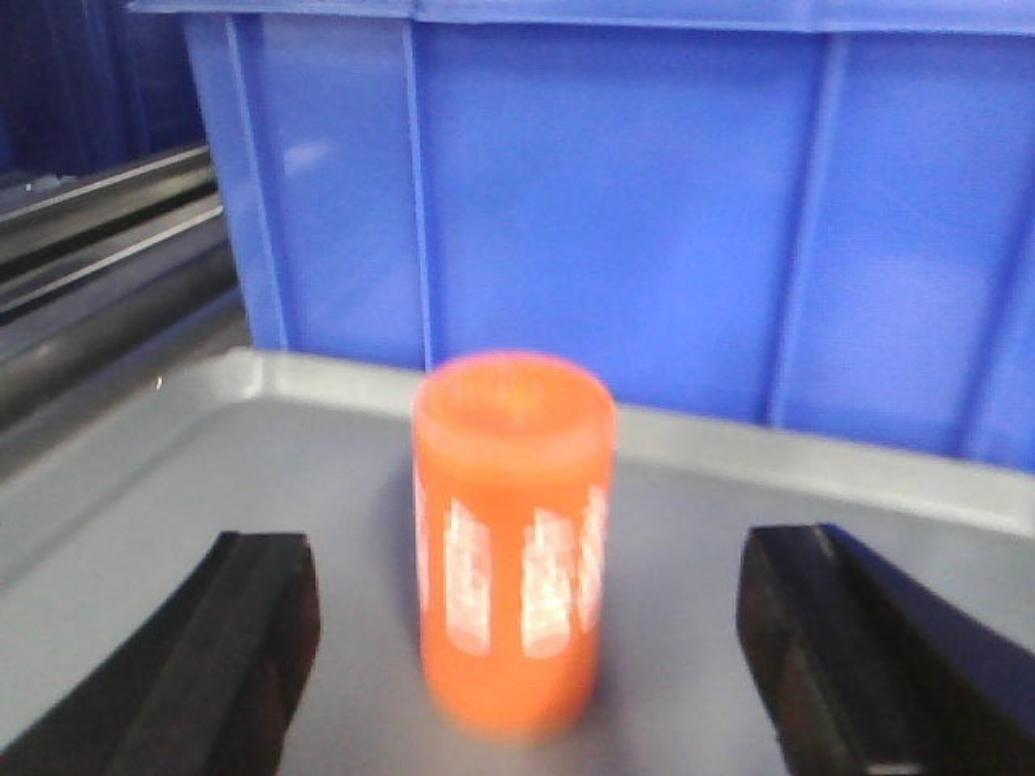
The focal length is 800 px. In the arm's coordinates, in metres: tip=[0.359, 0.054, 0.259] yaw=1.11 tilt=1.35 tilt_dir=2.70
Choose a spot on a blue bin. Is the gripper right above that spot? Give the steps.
Blue bin: pixel (647, 194)
Spot straight below the gripper: below the image
Error right in the image ~ 0.046 m
Error up in the image ~ 0.185 m
Image right, in the arm's axes = (cos(yaw), sin(yaw)) = (cos(1.11), sin(1.11)) = (0.445, 0.896)
Image up, in the arm's axes = (-sin(yaw), cos(yaw)) = (-0.896, 0.445)
Move = error right * image right + error up * image up = 0.046 * (0.445, 0.896) + 0.185 * (-0.896, 0.445) = (-0.145, 0.124) m
Target = tip + move = (0.359, 0.054) + (-0.145, 0.124) = (0.214, 0.178) m
Distance to move = sqrt((-0.145)**2 + 0.124**2) = 0.191 m
Lined up (within 0.02 m)? 0.191 >= 0.02, so no
